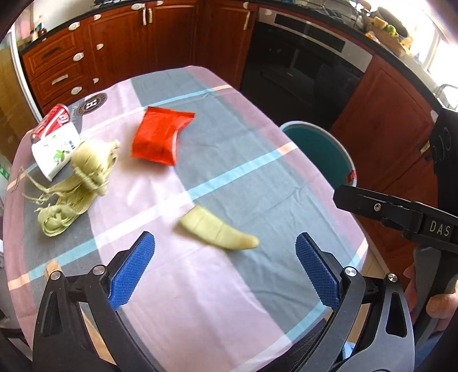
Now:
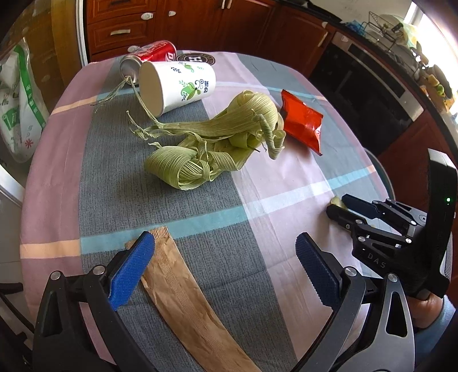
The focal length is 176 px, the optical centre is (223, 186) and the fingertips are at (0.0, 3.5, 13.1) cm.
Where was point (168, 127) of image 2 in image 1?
[50, 190]
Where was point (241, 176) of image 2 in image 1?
[94, 213]
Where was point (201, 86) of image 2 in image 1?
[67, 147]
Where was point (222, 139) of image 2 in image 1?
[77, 188]
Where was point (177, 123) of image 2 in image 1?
[53, 186]
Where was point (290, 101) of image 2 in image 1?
[148, 118]
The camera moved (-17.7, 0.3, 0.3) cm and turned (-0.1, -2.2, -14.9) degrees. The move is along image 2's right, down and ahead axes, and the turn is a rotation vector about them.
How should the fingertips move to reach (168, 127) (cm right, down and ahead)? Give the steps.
In image 1: (50, 190)
Lens distortion: too large to triangulate
Depth by eye ~ 16.2 cm
Right of the camera ~ -5.5 cm
Down from the camera ~ -5.8 cm
Offset = (right, down, depth) - fingertips = (-5.5, -5.8, 16.2) - (0.0, 3.5, 13.1) = (-5.5, -9.3, 3.1) cm
Would closing now pinch that exact spot? no
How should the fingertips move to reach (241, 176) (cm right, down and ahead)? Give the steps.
In image 1: (94, 213)
Lens distortion: too large to triangulate
Depth by eye ~ 17.9 cm
Right of the camera = (x - centre x) * depth / focal length = (241 - 223) * 17.9 / 176 = 1.8 cm
Down from the camera = (y - centre y) * depth / focal length = (176 - 186) * 17.9 / 176 = -1.0 cm
Offset = (right, down, depth) - fingertips = (1.8, -1.0, 17.9) - (0.0, 3.5, 13.1) = (1.8, -4.5, 4.8) cm
Would closing now pinch that exact spot? no
